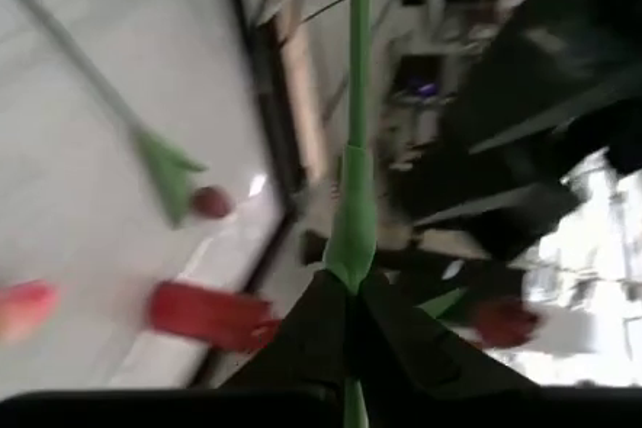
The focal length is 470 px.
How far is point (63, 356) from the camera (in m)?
0.353
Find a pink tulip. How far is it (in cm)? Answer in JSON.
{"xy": [13, 309], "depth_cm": 27.1}
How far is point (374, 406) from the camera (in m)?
0.082
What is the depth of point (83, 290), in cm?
36.4
